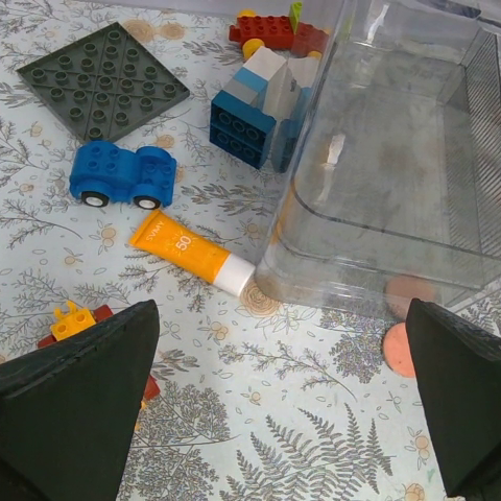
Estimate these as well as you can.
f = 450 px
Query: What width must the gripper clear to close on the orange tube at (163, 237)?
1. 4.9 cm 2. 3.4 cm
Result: 2. 3.4 cm
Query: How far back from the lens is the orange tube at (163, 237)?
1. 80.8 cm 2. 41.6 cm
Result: 2. 41.6 cm
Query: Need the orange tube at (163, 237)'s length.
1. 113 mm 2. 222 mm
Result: 1. 113 mm
